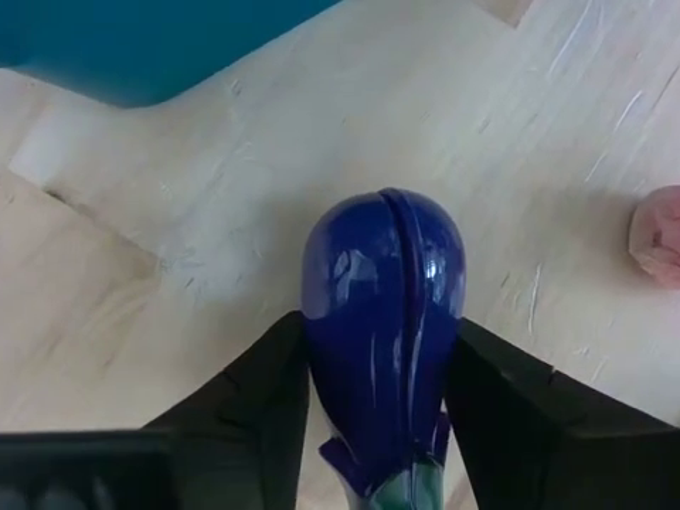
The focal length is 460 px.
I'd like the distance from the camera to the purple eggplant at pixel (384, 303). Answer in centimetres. Measured from the camera, the purple eggplant at pixel (384, 303) is 8.0 cm away.
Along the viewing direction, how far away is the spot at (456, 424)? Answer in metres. In camera coordinates, the spot at (456, 424) has a depth of 0.091 m.
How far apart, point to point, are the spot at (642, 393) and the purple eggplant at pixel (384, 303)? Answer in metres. The distance of the spot at (642, 393) from the purple eggplant at pixel (384, 303) is about 0.084 m.
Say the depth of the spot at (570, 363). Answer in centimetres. The z-distance from the camera to the spot at (570, 363) is 11.6 cm.
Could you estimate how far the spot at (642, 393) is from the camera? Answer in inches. The estimated depth of the spot at (642, 393) from the camera is 4.6 in.
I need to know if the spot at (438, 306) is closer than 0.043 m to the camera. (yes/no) No
